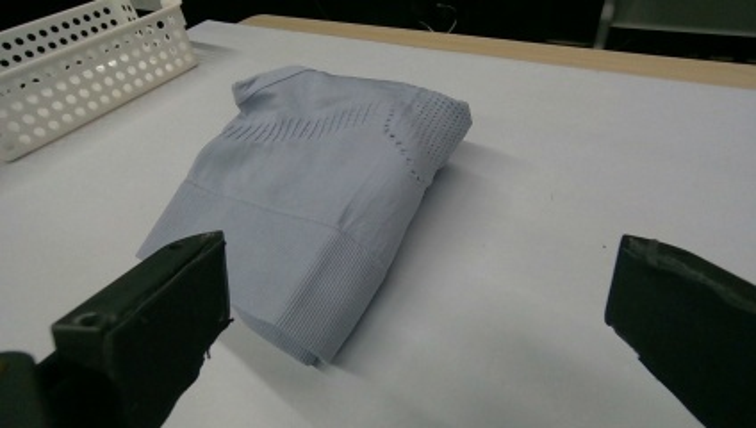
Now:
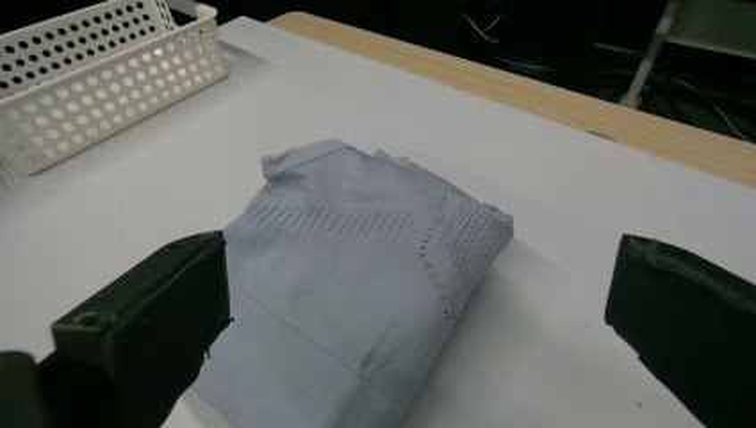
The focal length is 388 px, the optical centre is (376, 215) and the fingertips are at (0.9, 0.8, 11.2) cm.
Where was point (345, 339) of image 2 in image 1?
[321, 207]
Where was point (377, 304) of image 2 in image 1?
[349, 176]
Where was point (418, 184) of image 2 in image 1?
[377, 83]
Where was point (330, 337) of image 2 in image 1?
[308, 209]
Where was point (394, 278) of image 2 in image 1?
[363, 155]
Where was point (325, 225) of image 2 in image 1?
[297, 132]
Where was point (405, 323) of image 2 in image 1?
[376, 184]
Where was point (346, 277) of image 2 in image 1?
[320, 166]
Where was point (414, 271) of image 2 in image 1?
[380, 145]
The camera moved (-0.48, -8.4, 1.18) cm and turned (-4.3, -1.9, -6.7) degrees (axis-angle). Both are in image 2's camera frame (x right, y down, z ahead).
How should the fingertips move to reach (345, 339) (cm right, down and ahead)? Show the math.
In image 1: (321, 207)
Lens distortion: small
With the camera's turn undone = (321, 207) rotated by (4.3, 1.9, 6.7) degrees = (337, 172)
Shift in y = 172 − 339 = -167 px
Pixels from centre = 172 − 215 = -43 px
Depth = (focal length × move down − pixels from centre × move ahead) / shift = (388 × (-8.4) − (-43) × 1.18) / (-167) = (-3259.2 − (-50.74)) / (-167) = -3208.46 / (-167) = 19.2 cm
Right of the camera = (x − centre x) × depth / focal length = (345 − 376) × 19.2 / 388 = -1.5 cm
Down from the camera = (y − centre y) × depth / focal length = (339 − 215) × 19.2 / 388 = 6.1 cm
Offset = (right, down, depth) − fingertips = (-1.5, 6.1, 19.2) − (0.9, 0.8, 11.2) = (-2.4, 5.3, 8.0) cm
Is that point where the fingertips would close? no
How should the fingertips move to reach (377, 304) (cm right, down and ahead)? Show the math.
In image 1: (349, 176)
Lens distortion: small
With the camera's turn undone = (349, 176) rotated by (4.3, 1.9, 6.7) degrees = (368, 144)
Shift in y = 144 − 304 = -160 px
Pixels from centre = 144 − 215 = -71 px
Depth = (focal length × move down − pixels from centre × move ahead) / shift = (388 × (-8.4) − (-71) × 1.18) / (-160) = (-3259.2 − (-83.78)) / (-160) = -3175.42 / (-160) = 19.8 cm
Right of the camera = (x − centre x) × depth / focal length = (377 − 376) × 19.8 / 388 = 0.1 cm
Down from the camera = (y − centre y) × depth / focal length = (304 − 215) × 19.8 / 388 = 4.5 cm
Offset = (right, down, depth) − fingertips = (0.1, 4.5, 19.8) − (0.9, 0.8, 11.2) = (-0.8, 3.7, 8.6) cm
Is that point where the fingertips would close? no
